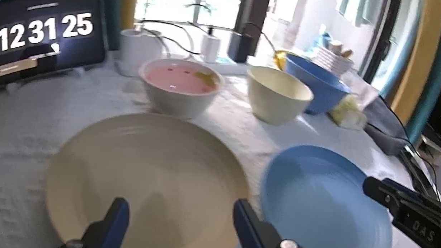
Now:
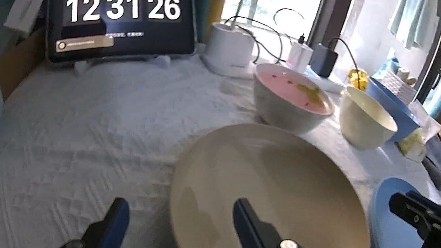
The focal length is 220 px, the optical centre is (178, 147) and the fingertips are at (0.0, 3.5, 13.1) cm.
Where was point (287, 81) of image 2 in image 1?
[185, 72]
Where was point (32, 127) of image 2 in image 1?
out of view
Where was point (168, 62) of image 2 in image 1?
[81, 73]
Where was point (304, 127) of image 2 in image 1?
[191, 111]
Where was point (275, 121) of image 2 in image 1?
[160, 109]
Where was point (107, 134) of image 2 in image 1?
[23, 138]
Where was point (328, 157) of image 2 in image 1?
[213, 134]
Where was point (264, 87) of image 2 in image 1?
[144, 81]
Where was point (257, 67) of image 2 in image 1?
[148, 64]
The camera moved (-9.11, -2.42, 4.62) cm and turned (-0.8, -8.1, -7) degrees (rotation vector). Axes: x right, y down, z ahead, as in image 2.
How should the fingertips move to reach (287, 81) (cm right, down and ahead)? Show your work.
Match in image 1: (185, 72)
Lens distortion: too large to triangulate
Estimated depth ~ 29.3 cm
Right of the camera ~ 16.5 cm
Down from the camera ~ -10.0 cm
Offset = (right, down, depth) - fingertips = (16.5, -10.0, 29.3) - (0.0, 3.5, 13.1) = (16.5, -13.5, 16.2) cm
Between the fingers? no
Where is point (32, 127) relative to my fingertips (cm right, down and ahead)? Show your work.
Match in image 1: out of view, so can't triangulate
Estimated depth ~ 20.2 cm
Right of the camera ~ -16.1 cm
Down from the camera ~ -2.2 cm
Offset = (right, down, depth) - fingertips = (-16.1, -2.2, 20.2) - (0.0, 3.5, 13.1) = (-16.1, -5.7, 7.1) cm
Between the fingers? no
